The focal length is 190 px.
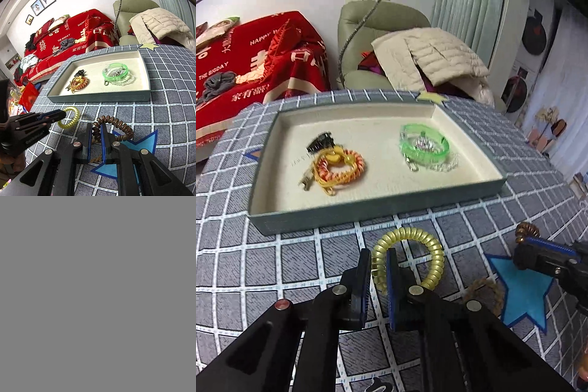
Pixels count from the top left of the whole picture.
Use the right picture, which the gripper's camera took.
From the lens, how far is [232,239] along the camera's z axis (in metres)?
0.136

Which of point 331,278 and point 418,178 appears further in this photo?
point 418,178

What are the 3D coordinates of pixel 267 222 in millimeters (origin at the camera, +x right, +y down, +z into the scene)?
(-107, 21, 134)

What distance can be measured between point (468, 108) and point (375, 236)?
471mm

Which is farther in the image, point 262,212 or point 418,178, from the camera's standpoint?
point 418,178

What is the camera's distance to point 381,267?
0.122 meters

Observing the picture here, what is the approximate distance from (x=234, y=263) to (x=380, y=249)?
0.475 feet

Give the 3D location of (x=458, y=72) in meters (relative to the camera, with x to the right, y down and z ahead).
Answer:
(0.257, -0.465, 0.553)

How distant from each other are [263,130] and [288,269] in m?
0.260

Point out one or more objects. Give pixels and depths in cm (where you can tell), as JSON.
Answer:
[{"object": "black hair clip", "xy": [320, 142], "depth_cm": 22.4}, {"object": "yellow coil bracelet", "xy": [427, 242]}, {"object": "grey-green tray", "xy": [377, 208], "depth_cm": 16.7}, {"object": "braided tan band", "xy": [486, 290]}, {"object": "green bangle", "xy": [422, 145]}]

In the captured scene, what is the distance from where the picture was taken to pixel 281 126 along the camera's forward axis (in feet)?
0.822

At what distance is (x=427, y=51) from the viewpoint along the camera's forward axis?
1.849 ft

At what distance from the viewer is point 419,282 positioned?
0.484 ft

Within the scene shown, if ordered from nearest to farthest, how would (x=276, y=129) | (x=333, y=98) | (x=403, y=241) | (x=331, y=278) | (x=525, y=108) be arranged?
(x=331, y=278), (x=403, y=241), (x=276, y=129), (x=333, y=98), (x=525, y=108)

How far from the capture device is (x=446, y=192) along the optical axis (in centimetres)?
18.4

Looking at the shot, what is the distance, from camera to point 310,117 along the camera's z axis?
0.896ft

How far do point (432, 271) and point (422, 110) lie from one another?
305 mm

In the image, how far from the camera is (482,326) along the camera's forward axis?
0.052 metres
